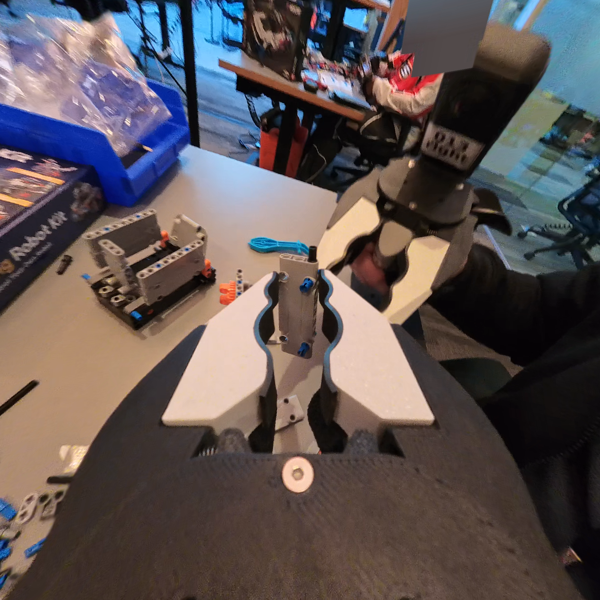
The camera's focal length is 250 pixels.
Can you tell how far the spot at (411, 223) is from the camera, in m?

0.198

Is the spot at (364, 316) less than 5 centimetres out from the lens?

No.

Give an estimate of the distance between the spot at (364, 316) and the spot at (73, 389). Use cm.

25.5

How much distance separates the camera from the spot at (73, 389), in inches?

8.4

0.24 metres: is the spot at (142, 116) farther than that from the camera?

Yes.

